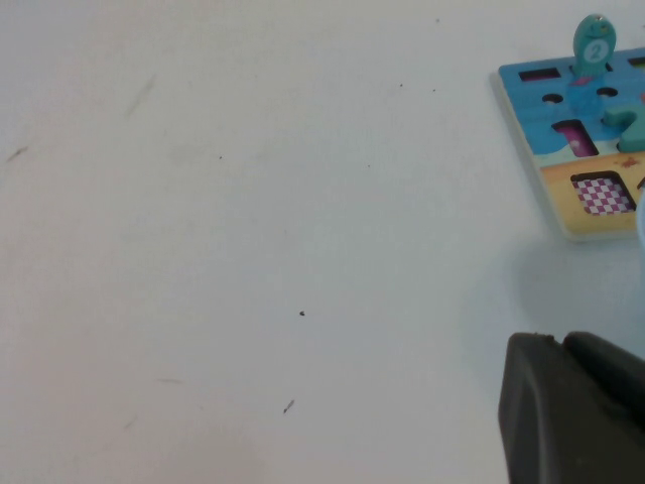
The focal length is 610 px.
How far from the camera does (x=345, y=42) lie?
0.511 metres

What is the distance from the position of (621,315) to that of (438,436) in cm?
10.1

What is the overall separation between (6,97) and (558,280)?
0.448 metres

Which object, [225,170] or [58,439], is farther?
[225,170]

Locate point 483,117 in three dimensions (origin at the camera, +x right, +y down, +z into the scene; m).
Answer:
(0.106, -0.087, 0.412)

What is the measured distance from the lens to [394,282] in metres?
0.312

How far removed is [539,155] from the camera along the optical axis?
35.9 cm

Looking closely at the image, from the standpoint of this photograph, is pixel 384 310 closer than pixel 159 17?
Yes

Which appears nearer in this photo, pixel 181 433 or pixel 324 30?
pixel 181 433

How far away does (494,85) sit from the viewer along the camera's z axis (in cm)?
43.9

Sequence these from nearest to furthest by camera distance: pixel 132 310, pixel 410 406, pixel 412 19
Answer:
pixel 410 406 < pixel 132 310 < pixel 412 19

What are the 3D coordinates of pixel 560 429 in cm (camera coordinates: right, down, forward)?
(3.1, 2.4, 8.1)

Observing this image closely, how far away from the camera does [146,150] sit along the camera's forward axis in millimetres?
433

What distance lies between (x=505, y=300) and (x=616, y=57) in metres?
0.222

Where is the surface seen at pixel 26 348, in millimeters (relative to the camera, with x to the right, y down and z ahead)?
(-153, 52, 318)

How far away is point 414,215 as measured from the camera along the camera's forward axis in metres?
0.348

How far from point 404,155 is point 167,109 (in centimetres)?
19.1

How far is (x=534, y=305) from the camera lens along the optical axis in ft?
0.943

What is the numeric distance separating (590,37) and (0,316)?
1.241 feet

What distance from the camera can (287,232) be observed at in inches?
13.84

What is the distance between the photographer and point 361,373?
0.906 ft

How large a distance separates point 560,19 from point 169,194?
339mm

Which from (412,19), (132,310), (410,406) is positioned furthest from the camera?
(412,19)
